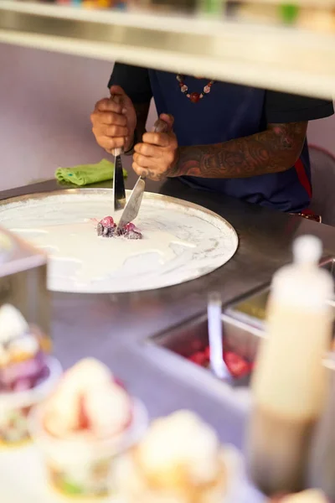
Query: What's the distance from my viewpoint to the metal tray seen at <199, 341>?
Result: 4.0 ft.
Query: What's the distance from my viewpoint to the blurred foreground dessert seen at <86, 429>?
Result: 3.1 ft.
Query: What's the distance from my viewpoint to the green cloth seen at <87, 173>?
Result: 5.9 ft.
